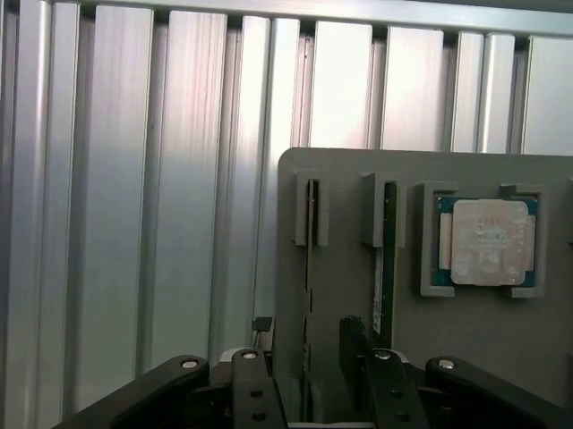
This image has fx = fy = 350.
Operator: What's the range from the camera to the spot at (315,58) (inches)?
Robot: 7.6 inches.
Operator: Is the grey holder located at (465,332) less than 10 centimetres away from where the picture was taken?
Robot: No.
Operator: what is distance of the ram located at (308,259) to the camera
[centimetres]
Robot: 16.7 centimetres.
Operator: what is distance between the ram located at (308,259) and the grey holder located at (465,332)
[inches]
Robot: 3.9 inches.
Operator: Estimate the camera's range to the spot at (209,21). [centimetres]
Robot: 19.2 centimetres.
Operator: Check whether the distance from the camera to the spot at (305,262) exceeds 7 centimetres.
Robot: Yes.
